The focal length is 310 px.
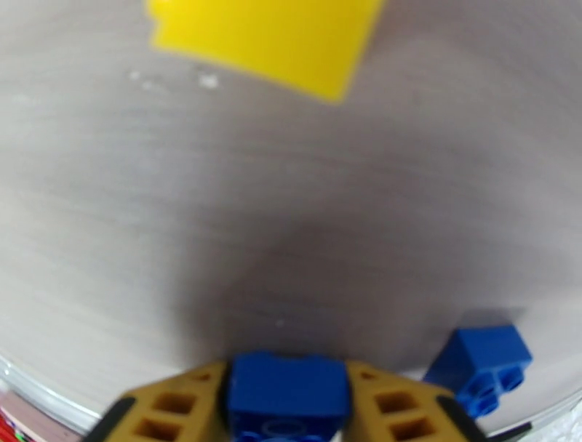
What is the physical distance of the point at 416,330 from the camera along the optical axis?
0.082 m

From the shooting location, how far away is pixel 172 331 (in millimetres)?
84

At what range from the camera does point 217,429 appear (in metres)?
0.064

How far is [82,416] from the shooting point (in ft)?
0.450

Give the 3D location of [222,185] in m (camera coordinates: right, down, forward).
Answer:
(-0.014, -0.008, 0.062)

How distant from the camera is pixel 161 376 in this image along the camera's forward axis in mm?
97

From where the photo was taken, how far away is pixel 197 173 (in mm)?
61

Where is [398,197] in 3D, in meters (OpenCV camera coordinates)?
(0.024, -0.006, 0.062)

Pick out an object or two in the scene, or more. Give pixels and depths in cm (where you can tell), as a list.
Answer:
- blue brick (287, 382): 7.4 cm
- table (291, 218): 6.5 cm
- yellow brick (262, 44)

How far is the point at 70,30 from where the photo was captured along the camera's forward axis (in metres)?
0.043

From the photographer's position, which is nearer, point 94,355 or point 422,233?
point 422,233

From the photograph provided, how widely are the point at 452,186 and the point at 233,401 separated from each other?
7.4 cm

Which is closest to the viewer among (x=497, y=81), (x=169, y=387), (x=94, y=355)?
(x=497, y=81)

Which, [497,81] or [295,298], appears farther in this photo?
[295,298]

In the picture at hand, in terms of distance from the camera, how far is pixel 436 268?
71 mm

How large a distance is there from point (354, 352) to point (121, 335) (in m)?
0.077

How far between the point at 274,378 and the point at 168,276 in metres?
0.039
